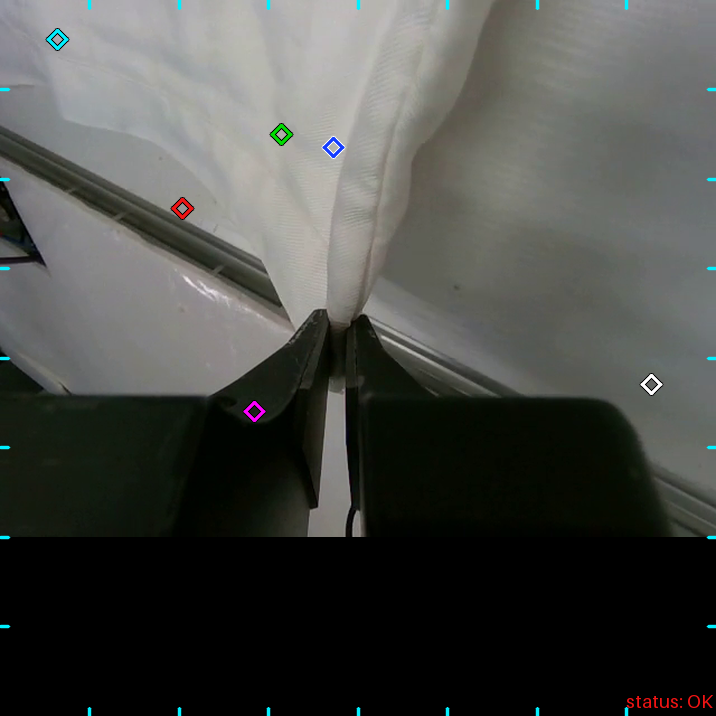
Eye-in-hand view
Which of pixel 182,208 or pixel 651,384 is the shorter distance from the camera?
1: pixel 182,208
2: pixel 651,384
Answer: 2
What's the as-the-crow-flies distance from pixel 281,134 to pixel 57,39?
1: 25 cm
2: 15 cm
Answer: 2
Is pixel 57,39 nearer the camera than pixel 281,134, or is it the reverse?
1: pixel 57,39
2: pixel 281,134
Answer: 2
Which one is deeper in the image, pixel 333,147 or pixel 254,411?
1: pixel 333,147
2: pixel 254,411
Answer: 1
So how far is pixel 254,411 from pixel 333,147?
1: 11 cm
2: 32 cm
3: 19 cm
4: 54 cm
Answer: 1
